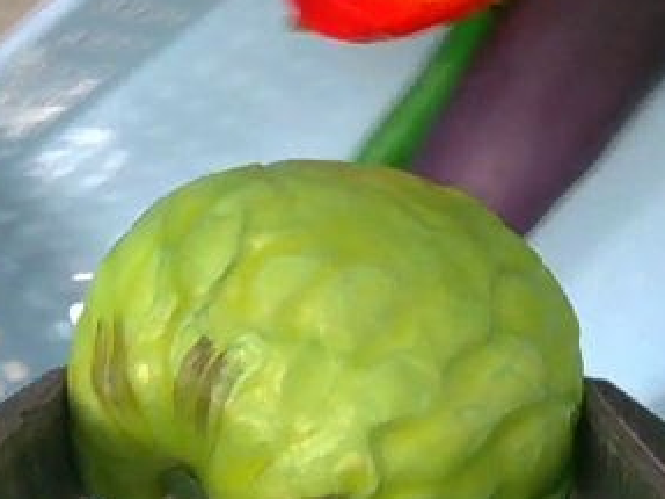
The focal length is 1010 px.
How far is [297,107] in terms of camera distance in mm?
334

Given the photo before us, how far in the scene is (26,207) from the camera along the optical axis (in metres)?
0.360

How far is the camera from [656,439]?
4.39 inches

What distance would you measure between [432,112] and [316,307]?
0.680 ft

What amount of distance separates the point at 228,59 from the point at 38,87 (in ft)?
0.213

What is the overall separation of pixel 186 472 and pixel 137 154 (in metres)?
0.236

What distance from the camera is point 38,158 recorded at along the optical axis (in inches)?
13.98

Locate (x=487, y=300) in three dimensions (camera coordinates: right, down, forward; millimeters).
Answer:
(19, 6, 124)

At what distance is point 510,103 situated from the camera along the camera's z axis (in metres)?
0.284

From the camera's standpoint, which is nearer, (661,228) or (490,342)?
(490,342)

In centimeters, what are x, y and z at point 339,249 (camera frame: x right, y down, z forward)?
(0.1, 0.0, 12.1)

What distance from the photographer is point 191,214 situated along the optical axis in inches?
5.11

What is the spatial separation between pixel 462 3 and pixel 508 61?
21mm

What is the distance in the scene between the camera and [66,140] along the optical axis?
35.2 cm

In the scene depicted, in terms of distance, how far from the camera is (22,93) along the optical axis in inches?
11.62

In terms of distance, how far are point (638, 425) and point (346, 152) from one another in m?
0.225

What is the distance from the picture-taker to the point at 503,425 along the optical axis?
0.118 meters

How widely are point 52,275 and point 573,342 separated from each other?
0.266 meters

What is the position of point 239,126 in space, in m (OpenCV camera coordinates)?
(-0.031, -0.041, 0.339)
